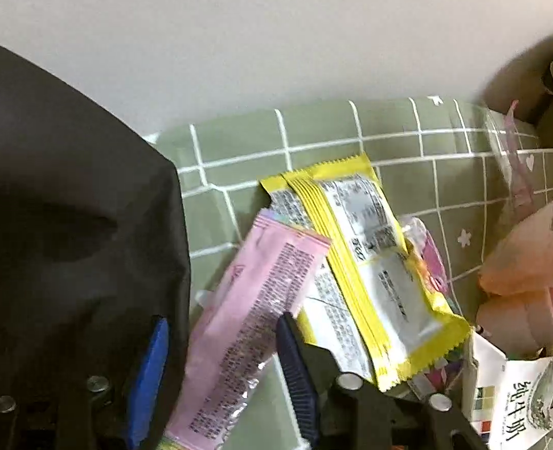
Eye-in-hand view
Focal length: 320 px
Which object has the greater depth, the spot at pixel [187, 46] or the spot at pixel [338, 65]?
The spot at pixel [338, 65].
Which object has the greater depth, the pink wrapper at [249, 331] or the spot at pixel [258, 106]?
The spot at pixel [258, 106].
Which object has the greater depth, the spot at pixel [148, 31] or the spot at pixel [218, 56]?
The spot at pixel [218, 56].
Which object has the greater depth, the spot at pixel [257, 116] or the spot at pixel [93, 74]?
The spot at pixel [257, 116].
